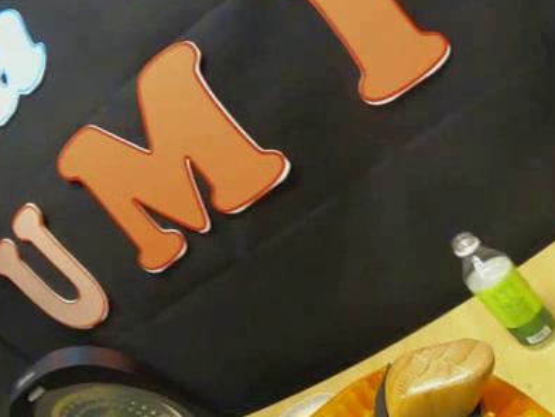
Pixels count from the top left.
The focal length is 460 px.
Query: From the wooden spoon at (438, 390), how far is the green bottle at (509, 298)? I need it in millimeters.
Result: 436
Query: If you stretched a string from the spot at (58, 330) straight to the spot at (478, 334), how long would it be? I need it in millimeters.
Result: 959
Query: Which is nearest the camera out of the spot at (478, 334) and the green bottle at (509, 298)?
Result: green bottle at (509, 298)
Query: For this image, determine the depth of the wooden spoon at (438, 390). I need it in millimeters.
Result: 101
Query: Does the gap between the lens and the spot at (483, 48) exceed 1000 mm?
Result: nope
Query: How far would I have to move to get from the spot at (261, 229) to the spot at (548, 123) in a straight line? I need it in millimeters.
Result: 527
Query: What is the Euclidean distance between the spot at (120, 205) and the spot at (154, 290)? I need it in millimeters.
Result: 200
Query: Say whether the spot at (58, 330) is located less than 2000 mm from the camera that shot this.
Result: yep
